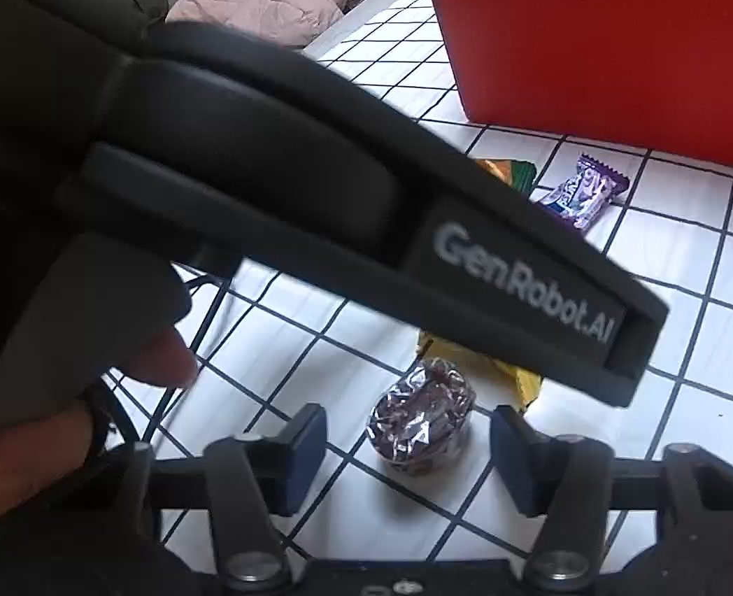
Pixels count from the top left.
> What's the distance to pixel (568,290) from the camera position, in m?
The camera is 0.070m from pixel (568,290).
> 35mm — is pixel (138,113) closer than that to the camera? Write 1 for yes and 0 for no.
0
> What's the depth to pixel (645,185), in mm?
The camera is 216mm from pixel (645,185).
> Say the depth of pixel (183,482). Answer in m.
Roughly 0.092m.
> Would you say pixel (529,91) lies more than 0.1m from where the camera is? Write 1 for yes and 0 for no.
1
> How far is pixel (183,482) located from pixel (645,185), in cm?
It comes to 22.6cm.
